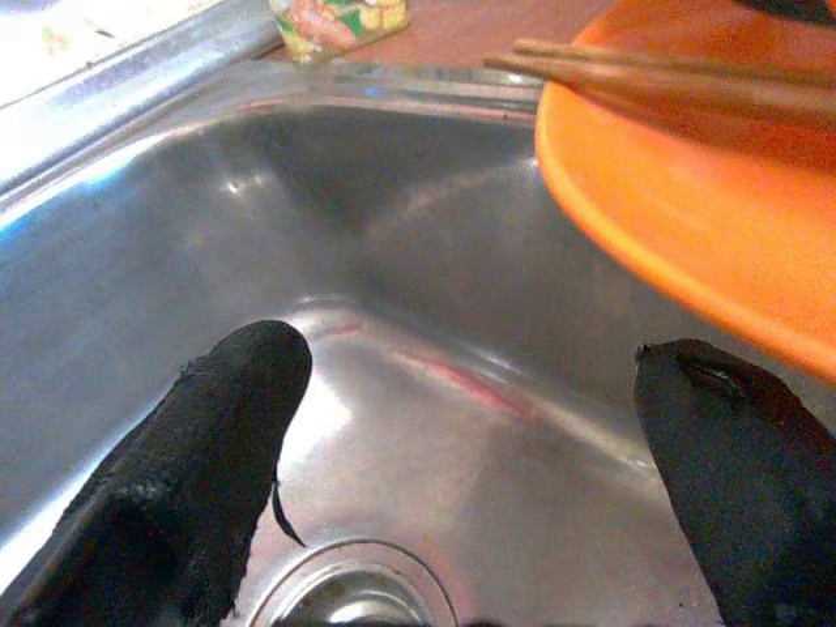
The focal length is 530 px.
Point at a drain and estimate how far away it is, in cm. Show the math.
Location: (358, 581)
Edges: (276, 584), (439, 584)
Size in pixels = 439 - 276 = 163 px
Real size ≈ 7.9 cm
Distance = focal length * real size / size in pixels = 530 * 7.9 / 163 = 25.7 cm
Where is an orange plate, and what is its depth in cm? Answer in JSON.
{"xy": [712, 203], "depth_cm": 10.4}
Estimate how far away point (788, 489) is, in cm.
6.1
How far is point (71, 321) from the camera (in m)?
0.267
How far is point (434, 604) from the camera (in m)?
0.235
